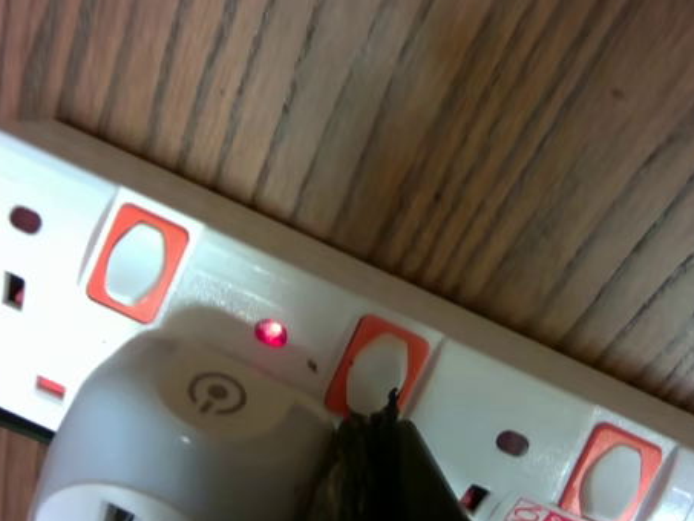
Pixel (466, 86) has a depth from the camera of one hundred one millimetres.
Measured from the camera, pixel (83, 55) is one hundred sixteen millimetres away.
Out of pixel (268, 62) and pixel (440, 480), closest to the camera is pixel (440, 480).
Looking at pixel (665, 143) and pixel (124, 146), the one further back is pixel (124, 146).
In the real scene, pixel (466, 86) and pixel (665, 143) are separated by forty-three millimetres, point to point.
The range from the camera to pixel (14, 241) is one hundred eight millimetres.
